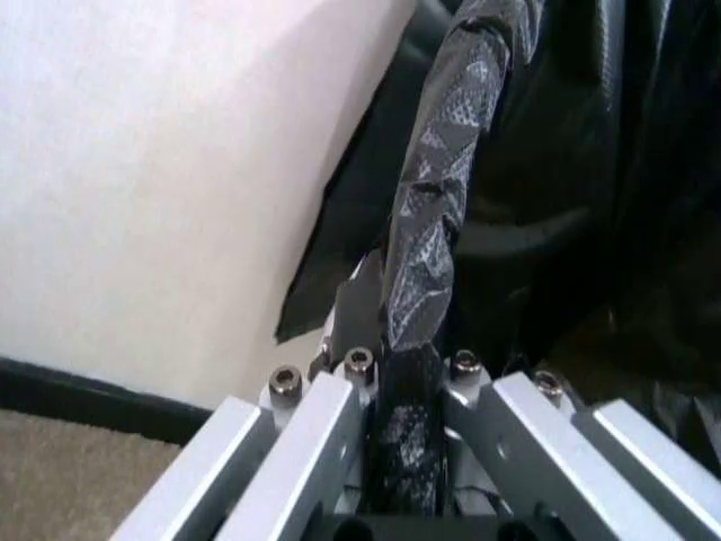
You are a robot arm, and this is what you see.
The surface at (303, 85) lies at a distance from the surface at (367, 360) of about 24.2 centimeters.
distance from the surface at (302, 115) to the surface at (83, 53) is roughly 15.5 centimeters
Measured from the camera, the surface at (44, 45) is 24.6 centimeters away.
Between the surface at (367, 360) and the surface at (303, 85), the one lying at greater depth is the surface at (303, 85).
The camera sees the surface at (402, 340) at a depth of 9.1 centimeters.
From where the picture was taken, the surface at (83, 53) is about 25.3 centimeters away.
